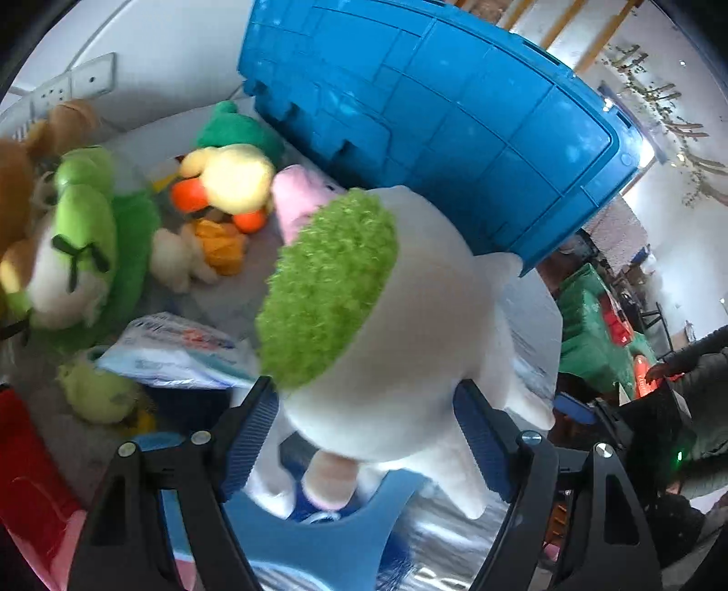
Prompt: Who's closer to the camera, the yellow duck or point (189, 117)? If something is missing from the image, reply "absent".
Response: The yellow duck.

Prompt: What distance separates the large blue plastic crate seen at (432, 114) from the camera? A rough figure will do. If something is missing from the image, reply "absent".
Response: 20 cm.

